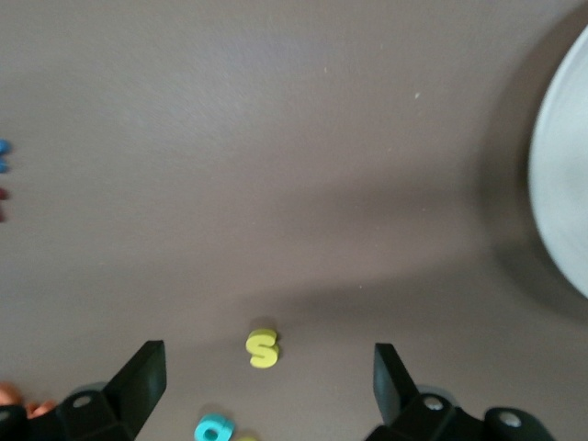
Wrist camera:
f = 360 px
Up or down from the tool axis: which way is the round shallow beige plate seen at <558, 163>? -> up
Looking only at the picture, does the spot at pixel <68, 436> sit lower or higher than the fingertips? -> lower
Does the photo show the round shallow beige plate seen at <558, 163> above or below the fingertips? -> above
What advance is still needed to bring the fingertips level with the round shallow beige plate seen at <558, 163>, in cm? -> 3.7 cm
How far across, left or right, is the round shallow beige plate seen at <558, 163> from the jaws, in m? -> 0.154 m right
